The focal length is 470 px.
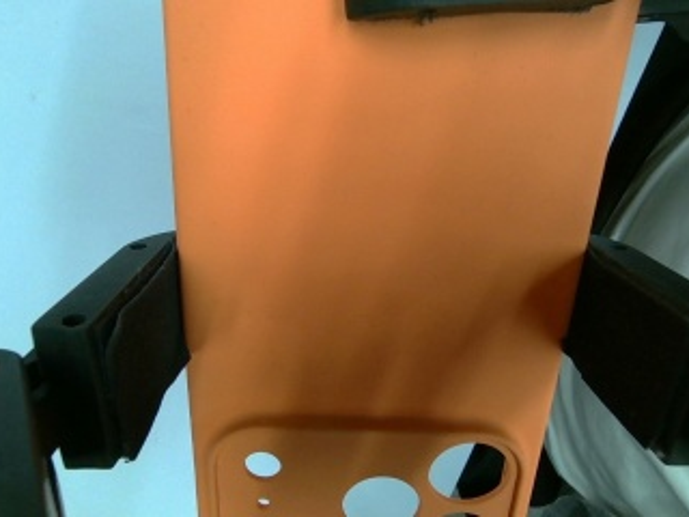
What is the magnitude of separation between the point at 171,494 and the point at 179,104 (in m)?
0.243

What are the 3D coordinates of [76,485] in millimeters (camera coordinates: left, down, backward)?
(139, 118, -239)

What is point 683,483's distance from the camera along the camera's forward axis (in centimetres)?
24.8

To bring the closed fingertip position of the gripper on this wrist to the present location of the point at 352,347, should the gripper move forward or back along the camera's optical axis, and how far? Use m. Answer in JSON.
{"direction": "back", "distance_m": 0.025}

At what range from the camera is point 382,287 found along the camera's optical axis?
0.271 ft

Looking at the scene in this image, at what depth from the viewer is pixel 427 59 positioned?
0.071 metres

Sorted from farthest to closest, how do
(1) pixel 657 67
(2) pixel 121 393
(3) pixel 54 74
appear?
1. (1) pixel 657 67
2. (3) pixel 54 74
3. (2) pixel 121 393

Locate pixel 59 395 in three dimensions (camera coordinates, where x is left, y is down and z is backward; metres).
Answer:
(0.040, 0.019, -0.065)

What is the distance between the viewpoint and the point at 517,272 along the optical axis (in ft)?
0.269

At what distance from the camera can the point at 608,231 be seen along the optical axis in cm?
30.6

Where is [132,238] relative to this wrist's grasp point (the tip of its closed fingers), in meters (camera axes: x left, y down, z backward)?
(0.105, -0.011, -0.099)

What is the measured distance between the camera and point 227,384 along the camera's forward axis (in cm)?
8.9

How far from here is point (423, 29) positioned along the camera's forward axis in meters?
0.069

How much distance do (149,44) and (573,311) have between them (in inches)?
7.43

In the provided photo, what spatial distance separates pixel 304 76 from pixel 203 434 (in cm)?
7.0

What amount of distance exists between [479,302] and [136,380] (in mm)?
58

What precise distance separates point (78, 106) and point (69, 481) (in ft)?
0.610

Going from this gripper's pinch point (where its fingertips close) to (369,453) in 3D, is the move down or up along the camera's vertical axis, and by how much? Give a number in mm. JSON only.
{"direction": "down", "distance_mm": 37}

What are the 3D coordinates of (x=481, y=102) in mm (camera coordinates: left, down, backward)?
(-21, -24, -73)

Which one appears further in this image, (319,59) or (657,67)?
(657,67)

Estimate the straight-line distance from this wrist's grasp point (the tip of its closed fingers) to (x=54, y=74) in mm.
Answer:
166

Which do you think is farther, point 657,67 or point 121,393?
point 657,67

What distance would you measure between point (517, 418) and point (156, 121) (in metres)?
0.181

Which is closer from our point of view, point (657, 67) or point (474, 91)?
point (474, 91)

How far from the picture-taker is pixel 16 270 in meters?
0.205

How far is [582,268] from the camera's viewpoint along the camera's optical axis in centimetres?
8.2

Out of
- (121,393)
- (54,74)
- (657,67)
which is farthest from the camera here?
(657,67)
